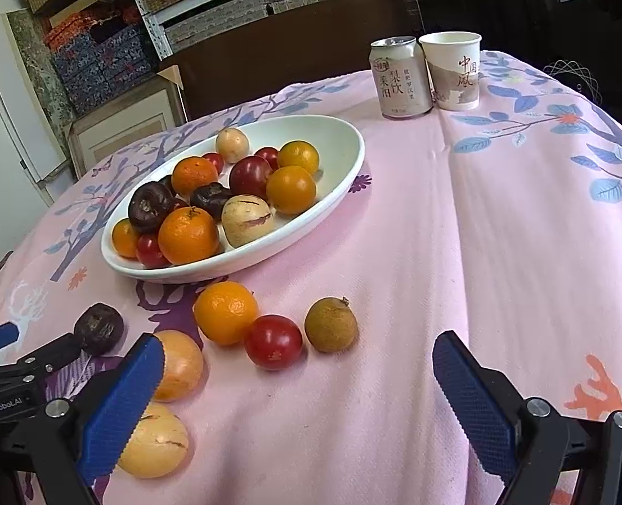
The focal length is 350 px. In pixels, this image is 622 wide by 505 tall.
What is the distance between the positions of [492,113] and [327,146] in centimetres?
18.6

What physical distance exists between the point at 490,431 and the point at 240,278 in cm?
19.7

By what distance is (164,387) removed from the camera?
16.3 centimetres

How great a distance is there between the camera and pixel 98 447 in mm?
63

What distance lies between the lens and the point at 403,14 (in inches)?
34.99

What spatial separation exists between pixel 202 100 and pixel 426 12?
0.83 m

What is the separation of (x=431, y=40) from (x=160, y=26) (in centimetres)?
113.9

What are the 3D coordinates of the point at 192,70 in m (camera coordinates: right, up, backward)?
(-0.424, 0.657, -1.076)

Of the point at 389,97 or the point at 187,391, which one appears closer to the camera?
the point at 187,391

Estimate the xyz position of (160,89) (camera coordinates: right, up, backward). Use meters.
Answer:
(-0.548, 0.596, -1.084)

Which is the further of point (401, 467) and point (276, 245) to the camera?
point (276, 245)

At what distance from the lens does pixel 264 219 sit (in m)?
0.23

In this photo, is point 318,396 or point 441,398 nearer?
point 441,398

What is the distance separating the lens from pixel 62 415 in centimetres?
6.0

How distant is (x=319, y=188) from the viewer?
29.7cm

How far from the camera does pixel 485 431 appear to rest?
0.244 ft

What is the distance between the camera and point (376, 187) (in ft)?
0.92

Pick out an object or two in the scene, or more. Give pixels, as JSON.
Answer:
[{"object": "plate", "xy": [343, 171]}]
